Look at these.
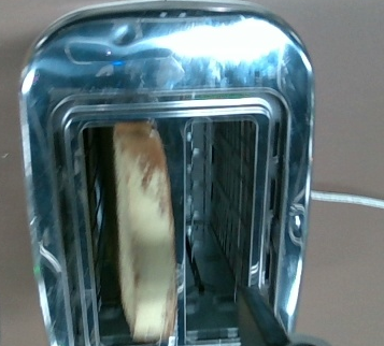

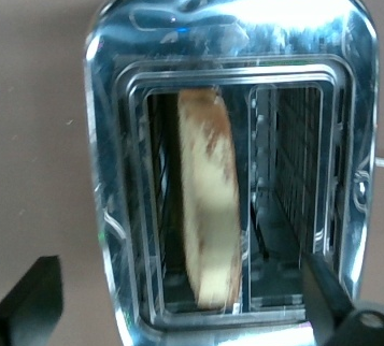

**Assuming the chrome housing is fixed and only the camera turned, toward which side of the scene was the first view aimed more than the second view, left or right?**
right

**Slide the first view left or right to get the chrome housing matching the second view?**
right

